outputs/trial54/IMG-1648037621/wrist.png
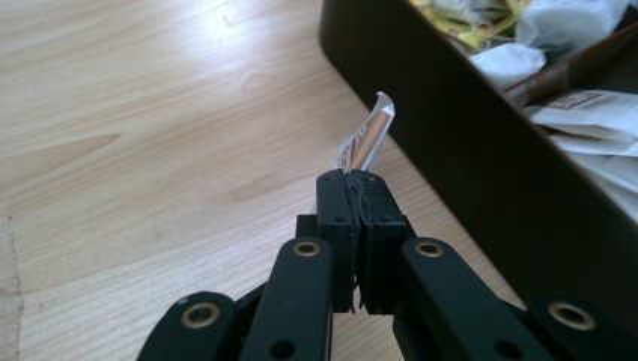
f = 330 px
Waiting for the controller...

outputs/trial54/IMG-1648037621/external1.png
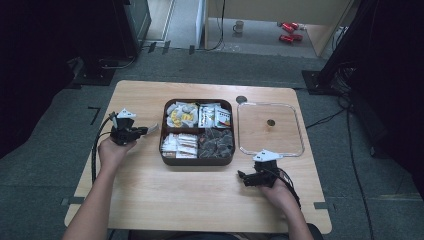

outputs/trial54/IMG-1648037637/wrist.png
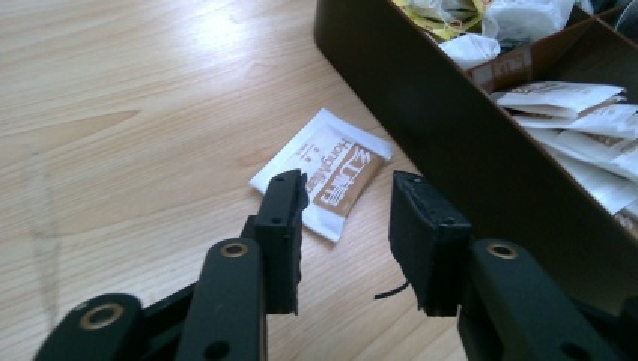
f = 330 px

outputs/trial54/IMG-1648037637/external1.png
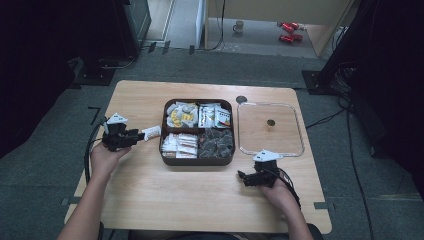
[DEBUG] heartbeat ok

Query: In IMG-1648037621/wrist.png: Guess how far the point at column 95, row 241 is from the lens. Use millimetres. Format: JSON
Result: {"result_mm": 131}
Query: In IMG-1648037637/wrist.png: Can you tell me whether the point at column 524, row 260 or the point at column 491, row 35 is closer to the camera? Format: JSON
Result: {"result": "point at column 524, row 260"}
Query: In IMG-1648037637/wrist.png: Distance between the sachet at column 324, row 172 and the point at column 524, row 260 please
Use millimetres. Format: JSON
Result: {"result_mm": 112}
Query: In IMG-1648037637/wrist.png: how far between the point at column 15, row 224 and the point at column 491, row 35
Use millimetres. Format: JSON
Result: {"result_mm": 253}
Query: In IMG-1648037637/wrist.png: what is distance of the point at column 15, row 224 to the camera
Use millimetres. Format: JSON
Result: {"result_mm": 141}
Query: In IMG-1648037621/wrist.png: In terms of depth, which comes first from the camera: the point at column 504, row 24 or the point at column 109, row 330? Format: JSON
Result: {"result": "point at column 109, row 330"}
